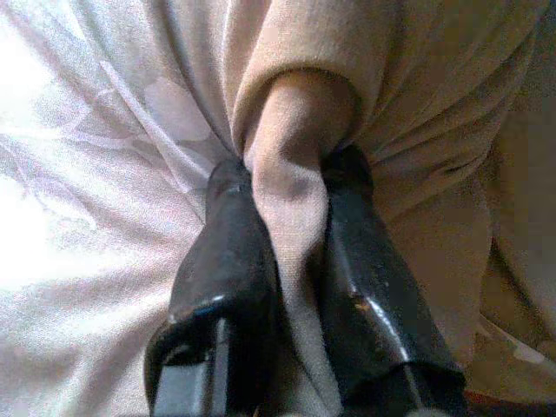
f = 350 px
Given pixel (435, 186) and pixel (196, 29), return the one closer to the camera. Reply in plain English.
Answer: Pixel (196, 29) is closer to the camera.
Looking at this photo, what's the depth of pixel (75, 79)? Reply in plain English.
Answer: Around 98 mm.
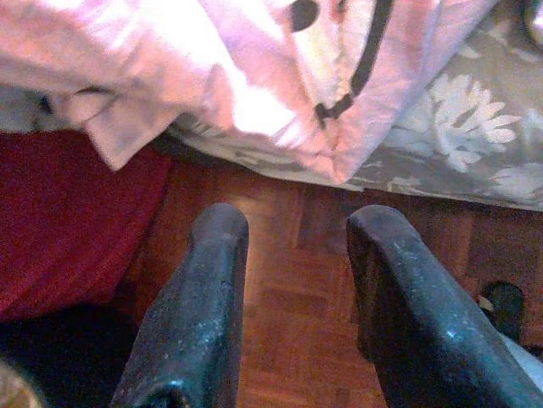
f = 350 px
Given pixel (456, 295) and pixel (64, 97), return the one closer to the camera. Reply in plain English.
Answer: Pixel (456, 295) is closer to the camera.
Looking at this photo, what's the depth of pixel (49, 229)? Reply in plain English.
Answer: Around 437 mm.
